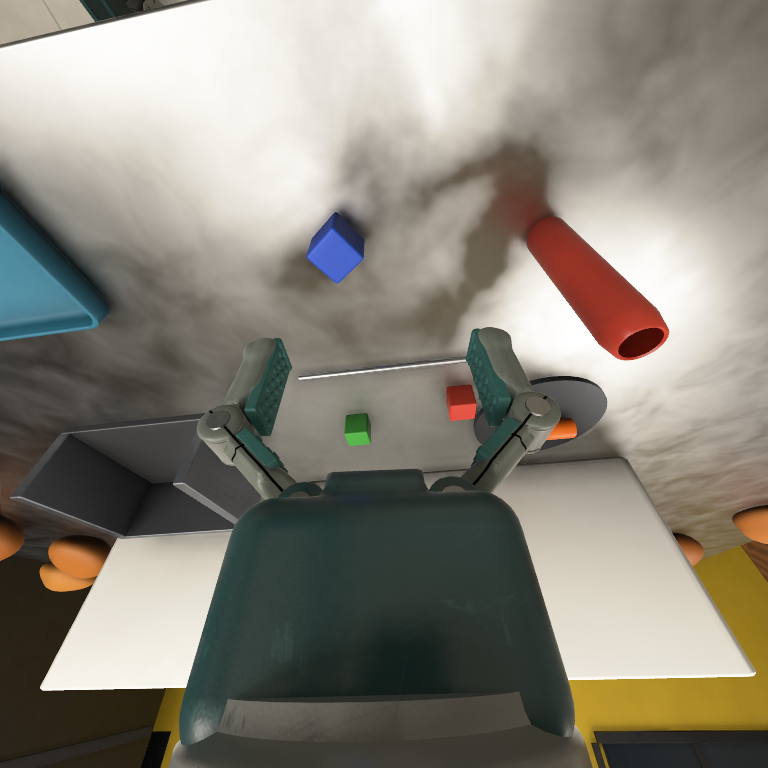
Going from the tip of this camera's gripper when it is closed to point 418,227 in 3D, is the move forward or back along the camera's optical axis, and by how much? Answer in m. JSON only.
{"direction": "forward", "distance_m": 0.072}

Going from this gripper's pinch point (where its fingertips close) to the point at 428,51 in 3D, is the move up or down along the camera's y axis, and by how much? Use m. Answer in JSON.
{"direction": "up", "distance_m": 0.133}

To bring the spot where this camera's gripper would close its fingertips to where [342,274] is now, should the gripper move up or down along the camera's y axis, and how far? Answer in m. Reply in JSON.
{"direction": "up", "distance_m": 0.052}

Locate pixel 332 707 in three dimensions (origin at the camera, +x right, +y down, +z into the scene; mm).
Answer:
(-6, 37, 35)

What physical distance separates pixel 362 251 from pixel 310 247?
0.03 metres

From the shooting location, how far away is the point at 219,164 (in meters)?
0.17

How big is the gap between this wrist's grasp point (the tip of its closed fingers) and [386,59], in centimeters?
13.3

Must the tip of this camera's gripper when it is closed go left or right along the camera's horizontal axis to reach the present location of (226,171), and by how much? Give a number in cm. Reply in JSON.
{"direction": "left", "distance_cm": 8.4}

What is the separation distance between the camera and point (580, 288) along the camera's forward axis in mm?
148

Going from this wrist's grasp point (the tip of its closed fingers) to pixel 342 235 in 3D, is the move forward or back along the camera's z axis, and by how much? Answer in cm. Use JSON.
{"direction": "forward", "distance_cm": 5.2}

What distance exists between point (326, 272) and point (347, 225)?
1.21 inches

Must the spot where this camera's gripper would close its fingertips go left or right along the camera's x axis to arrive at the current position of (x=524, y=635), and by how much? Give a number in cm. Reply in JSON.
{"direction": "right", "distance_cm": 2.3}

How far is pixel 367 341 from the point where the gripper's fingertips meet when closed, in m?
0.14

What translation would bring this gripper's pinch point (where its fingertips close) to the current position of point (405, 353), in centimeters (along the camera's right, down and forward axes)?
(2.2, -1.3, 15.2)

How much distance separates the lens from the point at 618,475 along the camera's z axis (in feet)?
1.31

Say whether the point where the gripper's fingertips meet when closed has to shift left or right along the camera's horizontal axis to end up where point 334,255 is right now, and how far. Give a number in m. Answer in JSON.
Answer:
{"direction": "left", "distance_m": 0.026}

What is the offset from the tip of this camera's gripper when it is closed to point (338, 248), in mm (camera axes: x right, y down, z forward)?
(-23, -63, 55)

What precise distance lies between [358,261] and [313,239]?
33 mm

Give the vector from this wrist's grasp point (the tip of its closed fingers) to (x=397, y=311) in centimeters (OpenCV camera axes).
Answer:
(1.3, -4.2, 11.9)

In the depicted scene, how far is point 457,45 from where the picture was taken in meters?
0.14
